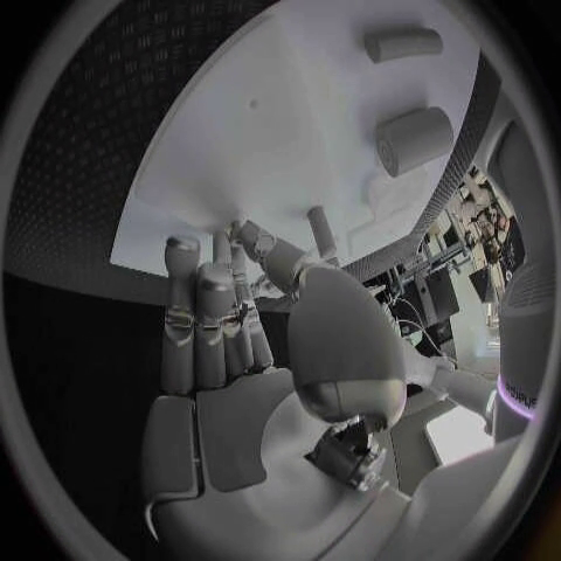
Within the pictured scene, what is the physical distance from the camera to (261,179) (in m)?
0.107

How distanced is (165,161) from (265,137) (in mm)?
63

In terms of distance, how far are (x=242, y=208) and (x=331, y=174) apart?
0.261 feet

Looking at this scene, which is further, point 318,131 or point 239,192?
point 239,192

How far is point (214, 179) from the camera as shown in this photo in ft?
0.310

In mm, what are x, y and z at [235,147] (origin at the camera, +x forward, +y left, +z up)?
(81, 25, 65)

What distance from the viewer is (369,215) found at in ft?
0.589

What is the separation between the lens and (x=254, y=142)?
0.082 meters

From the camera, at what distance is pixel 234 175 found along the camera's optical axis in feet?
0.320

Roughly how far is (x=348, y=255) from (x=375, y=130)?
222 mm

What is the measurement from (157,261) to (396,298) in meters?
1.406

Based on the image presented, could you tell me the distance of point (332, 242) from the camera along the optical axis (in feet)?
0.402

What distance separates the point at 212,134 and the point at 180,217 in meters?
0.064

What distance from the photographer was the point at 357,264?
378 mm

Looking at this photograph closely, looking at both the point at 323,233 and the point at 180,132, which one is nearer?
the point at 180,132

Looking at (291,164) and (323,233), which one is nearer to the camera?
(291,164)

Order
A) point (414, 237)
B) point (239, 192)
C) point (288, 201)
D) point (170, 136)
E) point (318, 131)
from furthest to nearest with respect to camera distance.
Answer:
point (414, 237)
point (288, 201)
point (239, 192)
point (318, 131)
point (170, 136)

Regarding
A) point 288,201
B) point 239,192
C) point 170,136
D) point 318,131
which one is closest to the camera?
point 170,136

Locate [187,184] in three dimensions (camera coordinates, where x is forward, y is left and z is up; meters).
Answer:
(0.090, 0.061, 0.053)

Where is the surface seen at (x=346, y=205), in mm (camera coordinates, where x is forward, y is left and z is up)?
(157, -78, 67)

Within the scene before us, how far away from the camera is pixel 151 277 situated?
0.608 ft

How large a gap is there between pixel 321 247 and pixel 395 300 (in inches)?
48.55

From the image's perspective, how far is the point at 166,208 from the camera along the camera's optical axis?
0.098 metres
